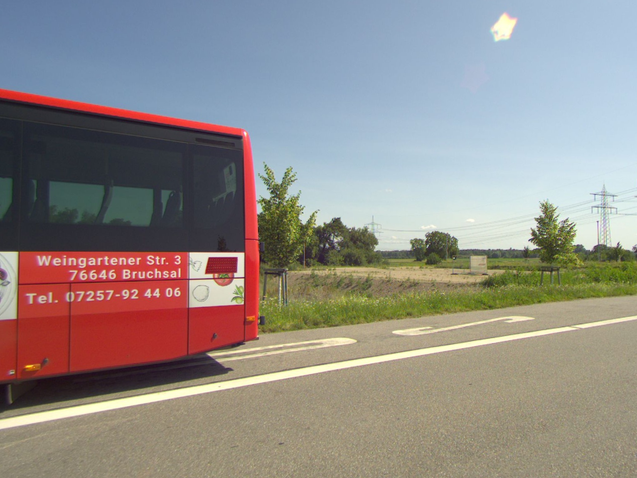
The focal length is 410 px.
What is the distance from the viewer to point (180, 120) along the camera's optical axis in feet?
15.8

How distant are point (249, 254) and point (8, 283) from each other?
2332mm

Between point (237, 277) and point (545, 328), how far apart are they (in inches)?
226

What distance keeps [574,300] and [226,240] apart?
10783 millimetres

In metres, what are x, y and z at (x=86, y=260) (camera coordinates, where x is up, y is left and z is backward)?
(-0.21, 2.33, -4.24)

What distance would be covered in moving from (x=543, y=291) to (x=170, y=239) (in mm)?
13085

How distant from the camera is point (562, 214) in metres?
17.1

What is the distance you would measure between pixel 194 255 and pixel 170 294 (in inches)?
18.8

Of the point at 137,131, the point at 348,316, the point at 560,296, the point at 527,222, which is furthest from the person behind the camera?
the point at 527,222

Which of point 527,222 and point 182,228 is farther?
point 527,222

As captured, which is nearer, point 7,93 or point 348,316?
point 7,93

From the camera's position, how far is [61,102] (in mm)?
4266

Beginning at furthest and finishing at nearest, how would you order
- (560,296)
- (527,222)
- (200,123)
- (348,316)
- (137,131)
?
(527,222), (560,296), (348,316), (200,123), (137,131)

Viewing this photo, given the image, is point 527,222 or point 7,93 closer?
point 7,93

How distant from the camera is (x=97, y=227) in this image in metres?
4.25

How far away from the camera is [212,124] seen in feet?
16.4

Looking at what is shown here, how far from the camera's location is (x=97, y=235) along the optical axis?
4.28 m

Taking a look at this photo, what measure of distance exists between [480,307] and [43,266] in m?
9.50

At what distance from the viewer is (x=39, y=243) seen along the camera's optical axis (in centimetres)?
405

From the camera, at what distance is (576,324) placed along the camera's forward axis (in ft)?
24.7

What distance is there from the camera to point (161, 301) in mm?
4528

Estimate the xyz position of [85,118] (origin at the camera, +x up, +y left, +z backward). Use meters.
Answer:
(1.21, 2.42, -4.40)

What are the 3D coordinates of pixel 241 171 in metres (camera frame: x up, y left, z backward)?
(0.80, 0.95, -5.10)
